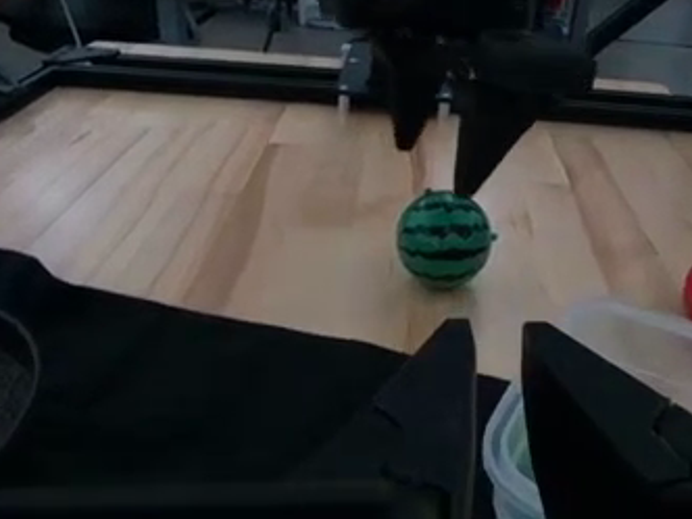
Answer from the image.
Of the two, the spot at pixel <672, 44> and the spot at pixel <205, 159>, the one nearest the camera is the spot at pixel <205, 159>.
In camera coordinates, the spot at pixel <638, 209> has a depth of 557 mm.
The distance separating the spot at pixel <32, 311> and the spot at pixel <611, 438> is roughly 384 mm.
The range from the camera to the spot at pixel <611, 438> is 66 mm.
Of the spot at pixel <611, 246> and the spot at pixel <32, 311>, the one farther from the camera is the spot at pixel <611, 246>.
